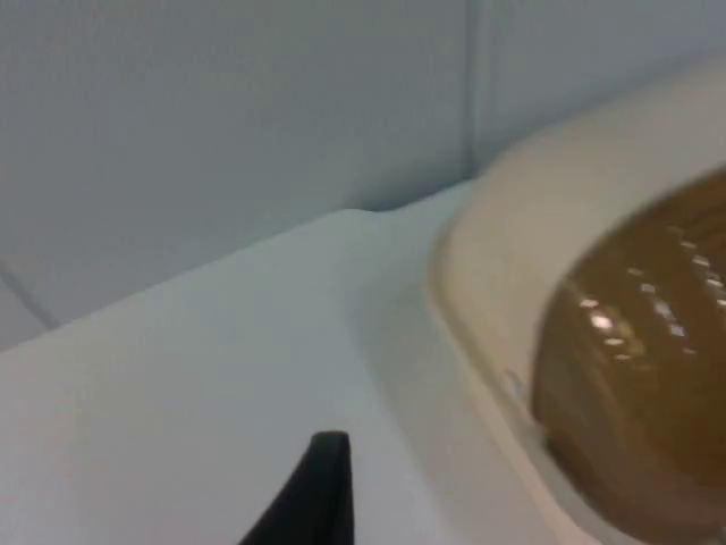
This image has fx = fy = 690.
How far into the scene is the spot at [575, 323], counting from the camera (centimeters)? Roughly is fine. 32
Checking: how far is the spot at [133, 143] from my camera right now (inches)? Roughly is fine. 20
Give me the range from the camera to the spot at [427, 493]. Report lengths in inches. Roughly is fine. 19
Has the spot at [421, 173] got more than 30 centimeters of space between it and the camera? yes
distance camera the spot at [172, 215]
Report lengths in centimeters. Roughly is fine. 59
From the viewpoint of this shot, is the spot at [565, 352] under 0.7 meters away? yes
